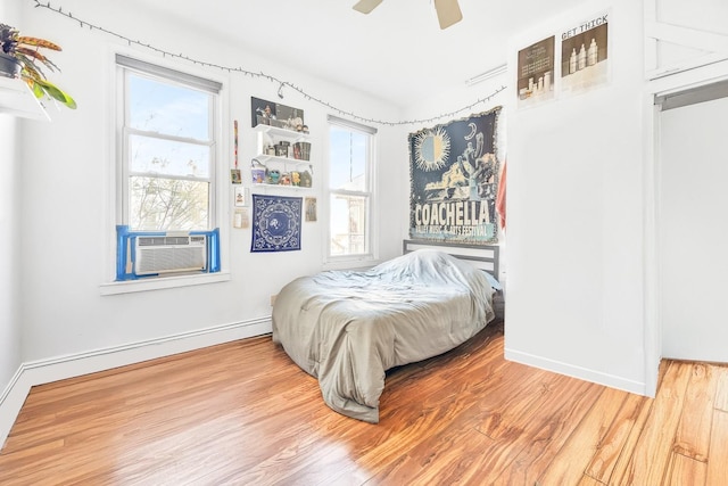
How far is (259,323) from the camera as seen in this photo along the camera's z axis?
3.24 metres

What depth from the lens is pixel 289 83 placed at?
3.40 metres

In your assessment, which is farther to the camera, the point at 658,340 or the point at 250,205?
the point at 250,205

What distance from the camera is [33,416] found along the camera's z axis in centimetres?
184

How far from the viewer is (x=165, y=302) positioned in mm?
2693

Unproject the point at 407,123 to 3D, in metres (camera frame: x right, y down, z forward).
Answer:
(0.58, -1.59, 4.41)

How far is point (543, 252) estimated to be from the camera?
247 centimetres

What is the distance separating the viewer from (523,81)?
100 inches

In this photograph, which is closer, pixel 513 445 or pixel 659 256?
pixel 513 445

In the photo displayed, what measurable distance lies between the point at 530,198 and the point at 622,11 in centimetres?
125

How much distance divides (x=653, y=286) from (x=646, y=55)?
1.41 meters

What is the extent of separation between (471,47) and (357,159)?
5.71 ft

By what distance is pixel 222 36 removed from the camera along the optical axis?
288 centimetres

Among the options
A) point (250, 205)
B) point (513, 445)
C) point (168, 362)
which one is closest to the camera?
point (513, 445)

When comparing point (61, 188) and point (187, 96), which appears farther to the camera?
point (187, 96)

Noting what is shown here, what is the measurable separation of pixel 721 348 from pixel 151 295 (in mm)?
4348

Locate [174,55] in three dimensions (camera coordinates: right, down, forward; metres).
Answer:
(-1.54, -1.53, 2.70)

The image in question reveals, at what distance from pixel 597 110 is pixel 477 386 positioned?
2.00 meters

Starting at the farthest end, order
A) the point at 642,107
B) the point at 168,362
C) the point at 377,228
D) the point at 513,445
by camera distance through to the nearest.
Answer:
the point at 377,228
the point at 168,362
the point at 642,107
the point at 513,445

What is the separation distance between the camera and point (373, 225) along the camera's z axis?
423 centimetres

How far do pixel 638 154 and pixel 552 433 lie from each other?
172 centimetres

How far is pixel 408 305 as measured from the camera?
7.88 feet

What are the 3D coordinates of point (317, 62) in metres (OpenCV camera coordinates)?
(-0.46, -1.80, 3.30)
